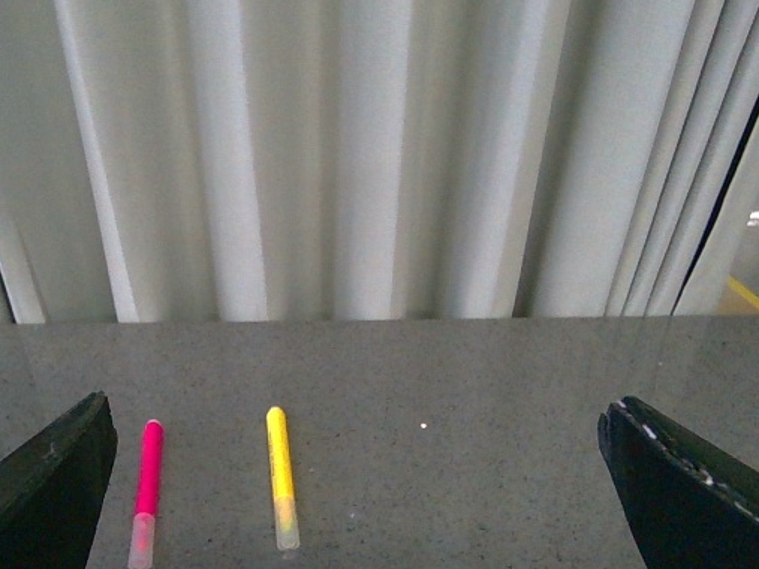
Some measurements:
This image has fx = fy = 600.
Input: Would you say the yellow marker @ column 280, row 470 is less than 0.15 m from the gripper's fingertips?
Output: No
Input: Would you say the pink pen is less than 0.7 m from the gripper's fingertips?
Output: Yes
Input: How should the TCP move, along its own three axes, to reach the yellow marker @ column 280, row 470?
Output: Left: 0.024 m; down: 0.286 m; forward: 0.246 m
